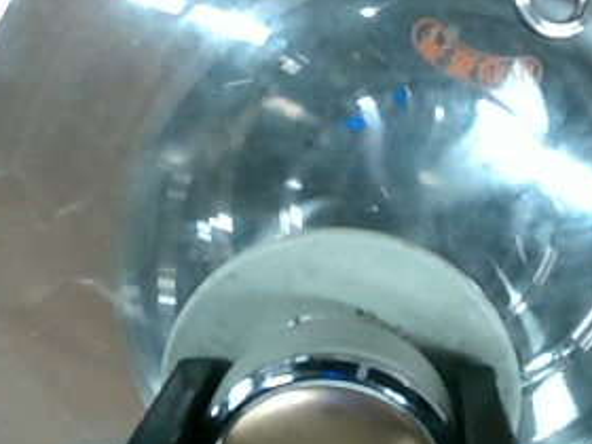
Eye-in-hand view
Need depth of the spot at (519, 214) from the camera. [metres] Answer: ~0.215 metres.
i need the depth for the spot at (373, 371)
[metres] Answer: ~0.137 metres.
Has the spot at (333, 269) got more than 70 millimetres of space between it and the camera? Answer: Yep.
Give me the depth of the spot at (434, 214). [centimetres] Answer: ~21.6 centimetres.
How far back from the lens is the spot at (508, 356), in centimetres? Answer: ~16.2 centimetres.
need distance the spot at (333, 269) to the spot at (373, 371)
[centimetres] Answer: ~3.2 centimetres.
